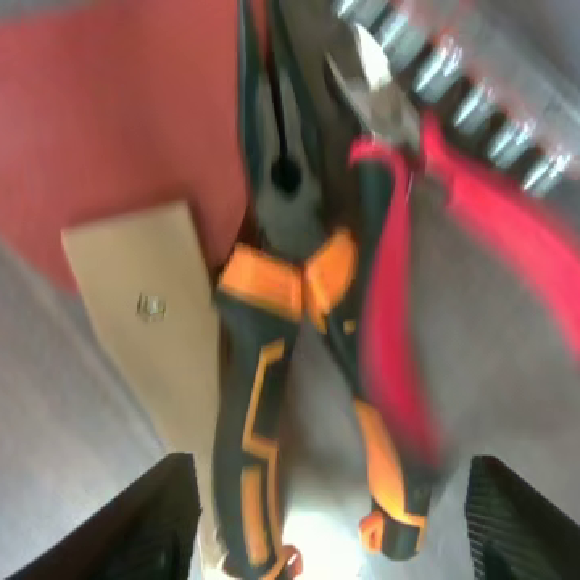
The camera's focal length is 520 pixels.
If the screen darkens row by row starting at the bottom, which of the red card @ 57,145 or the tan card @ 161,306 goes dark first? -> The tan card.
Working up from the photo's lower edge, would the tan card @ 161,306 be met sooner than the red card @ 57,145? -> Yes.
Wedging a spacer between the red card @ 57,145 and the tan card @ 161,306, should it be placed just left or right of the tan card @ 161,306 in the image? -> Left.
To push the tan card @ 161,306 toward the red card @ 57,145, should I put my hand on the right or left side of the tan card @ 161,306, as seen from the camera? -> Right.
